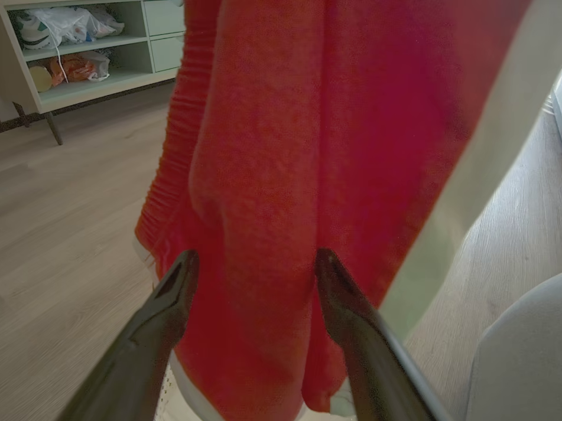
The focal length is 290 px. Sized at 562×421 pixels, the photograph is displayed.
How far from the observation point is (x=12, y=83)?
1.009m

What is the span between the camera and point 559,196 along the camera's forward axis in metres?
1.106

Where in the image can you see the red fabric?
(290, 146)

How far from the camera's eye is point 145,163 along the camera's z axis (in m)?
1.079

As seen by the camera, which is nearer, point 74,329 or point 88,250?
point 74,329

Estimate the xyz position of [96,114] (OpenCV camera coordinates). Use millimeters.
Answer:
(-969, -506, 1441)

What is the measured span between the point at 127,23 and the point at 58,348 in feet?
4.641

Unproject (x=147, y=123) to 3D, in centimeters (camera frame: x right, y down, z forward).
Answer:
(-65.7, -42.8, 138.3)

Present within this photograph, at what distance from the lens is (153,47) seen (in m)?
1.353

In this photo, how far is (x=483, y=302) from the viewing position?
2.289ft

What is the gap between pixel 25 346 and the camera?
1.668 ft

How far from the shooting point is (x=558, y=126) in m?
1.543

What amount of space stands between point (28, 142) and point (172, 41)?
0.832 m

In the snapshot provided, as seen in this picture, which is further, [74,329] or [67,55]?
[67,55]

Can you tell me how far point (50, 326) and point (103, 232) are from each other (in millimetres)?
287

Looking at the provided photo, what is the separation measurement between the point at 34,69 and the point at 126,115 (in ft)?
1.429

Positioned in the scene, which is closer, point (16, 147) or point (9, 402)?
point (9, 402)

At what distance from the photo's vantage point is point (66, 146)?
1154mm
